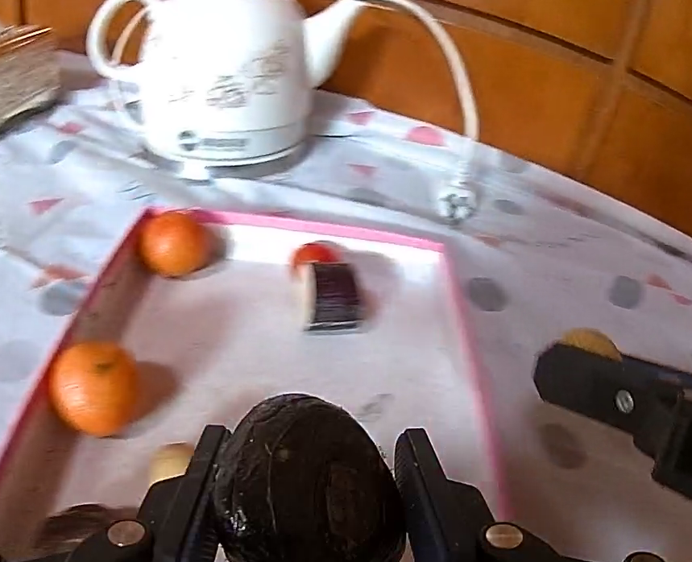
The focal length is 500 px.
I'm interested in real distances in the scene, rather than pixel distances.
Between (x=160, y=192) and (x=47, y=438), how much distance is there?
0.213m

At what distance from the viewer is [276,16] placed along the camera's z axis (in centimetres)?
33.8

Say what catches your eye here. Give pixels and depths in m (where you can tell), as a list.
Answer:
- pink-rimmed tray (466, 326)
- red fruit (315, 254)
- dark brown avocado (309, 501): 0.087 m
- white electric kettle (229, 68): 0.334 m

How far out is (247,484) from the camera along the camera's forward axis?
87 millimetres

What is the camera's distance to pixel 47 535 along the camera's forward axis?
126 millimetres

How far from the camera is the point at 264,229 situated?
29.4 centimetres

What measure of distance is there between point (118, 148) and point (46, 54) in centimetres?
18.4

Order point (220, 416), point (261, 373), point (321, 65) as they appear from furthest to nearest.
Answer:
point (321, 65), point (261, 373), point (220, 416)

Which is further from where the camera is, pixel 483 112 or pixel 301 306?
pixel 483 112

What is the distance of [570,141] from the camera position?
46.1 cm

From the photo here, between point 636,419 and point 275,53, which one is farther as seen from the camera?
point 275,53

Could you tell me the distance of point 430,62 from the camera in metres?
0.459

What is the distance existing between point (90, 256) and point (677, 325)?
1.455ft

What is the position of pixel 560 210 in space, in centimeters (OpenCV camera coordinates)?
(21.2, -7.1, 45.4)

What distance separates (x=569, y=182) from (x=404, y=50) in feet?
0.688

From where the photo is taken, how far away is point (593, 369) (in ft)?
0.413

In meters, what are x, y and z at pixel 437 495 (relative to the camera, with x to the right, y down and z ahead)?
(0.018, 0.040, 0.087)

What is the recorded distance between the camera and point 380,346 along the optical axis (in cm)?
26.1
